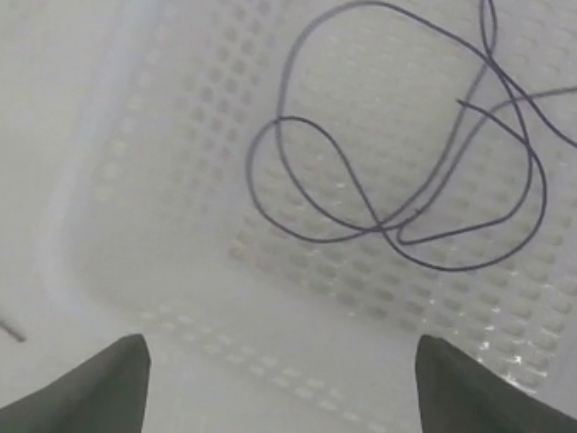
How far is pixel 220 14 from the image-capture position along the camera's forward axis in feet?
1.05

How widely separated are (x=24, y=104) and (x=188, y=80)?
0.494 feet

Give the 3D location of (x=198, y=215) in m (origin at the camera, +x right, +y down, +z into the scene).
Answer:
(-0.047, 0.000, 0.345)

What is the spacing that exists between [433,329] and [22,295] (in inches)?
9.39

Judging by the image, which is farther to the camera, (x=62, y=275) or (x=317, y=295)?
(x=317, y=295)

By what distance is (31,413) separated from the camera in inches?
3.74

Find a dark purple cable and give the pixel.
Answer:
[485, 101]

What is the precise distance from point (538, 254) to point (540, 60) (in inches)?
3.77

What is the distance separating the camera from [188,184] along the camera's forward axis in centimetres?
32.9

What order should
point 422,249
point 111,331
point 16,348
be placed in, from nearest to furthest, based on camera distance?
point 111,331 → point 422,249 → point 16,348

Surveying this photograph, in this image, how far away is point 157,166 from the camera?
310mm

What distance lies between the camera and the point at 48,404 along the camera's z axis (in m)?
0.10

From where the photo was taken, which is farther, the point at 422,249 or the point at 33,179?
the point at 33,179

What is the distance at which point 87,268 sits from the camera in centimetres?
27.6

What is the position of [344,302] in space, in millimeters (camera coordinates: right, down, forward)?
(29, 45, 341)

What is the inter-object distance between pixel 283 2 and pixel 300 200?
10.1 centimetres

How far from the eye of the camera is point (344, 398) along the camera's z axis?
13.20 inches

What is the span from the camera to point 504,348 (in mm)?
317
